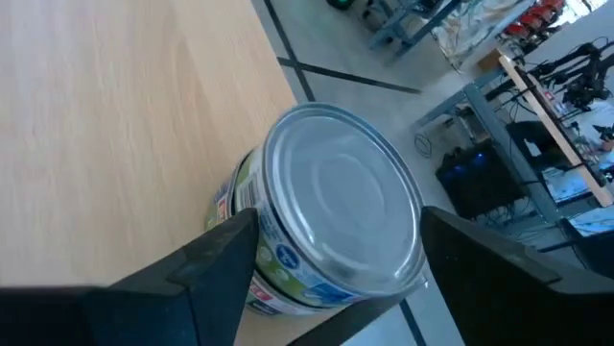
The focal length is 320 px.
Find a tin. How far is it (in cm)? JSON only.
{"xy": [326, 231], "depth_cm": 10.5}
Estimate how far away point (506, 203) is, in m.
2.169
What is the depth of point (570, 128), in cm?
221.0
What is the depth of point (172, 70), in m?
0.184
